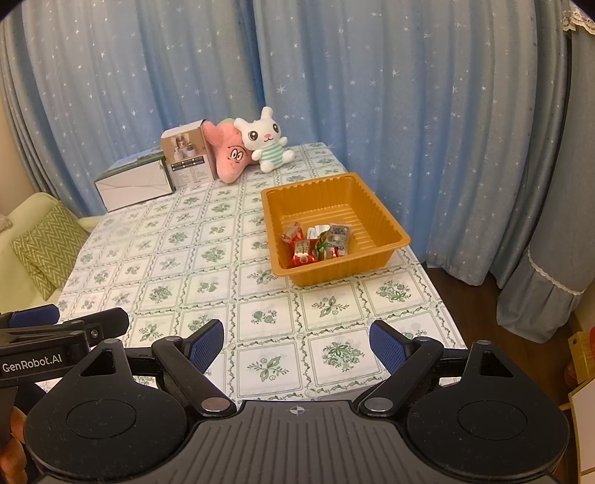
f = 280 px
Prompt: Not the length, the width: how wide is the orange plastic tray near [339, 198]?
1. 13.7 inches 2. 22.1 inches 3. 8.5 inches
Response: 3

Prompt: Can you tell how far the green cushion near [58, 227] is from the camera?
1. 42.4 inches 2. 106.7 inches 3. 67.3 inches
Response: 1

Prompt: Compute the depth of the orange plastic tray near [339, 198] in camera coordinates.
1. 24.2 inches 2. 13.6 inches
Response: 1

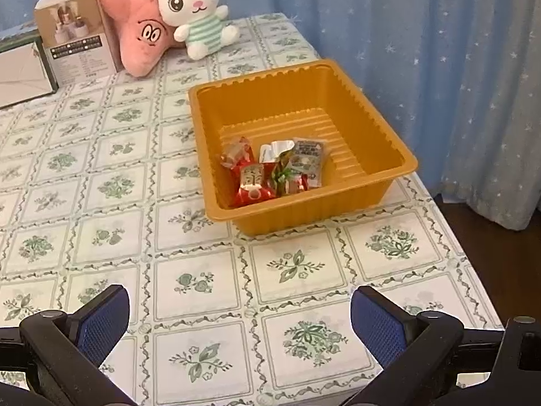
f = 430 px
Prompt: Can you tell how far the orange plastic tray near [308, 99] is from the camera?
1. 24.0 inches 2. 14.4 inches
Response: 1

Prompt: Compute the depth of the white rabbit plush near [189, 5] in camera coordinates.
1. 29.1 inches 2. 3.0 inches 3. 13.6 inches 4. 6.3 inches
Response: 1

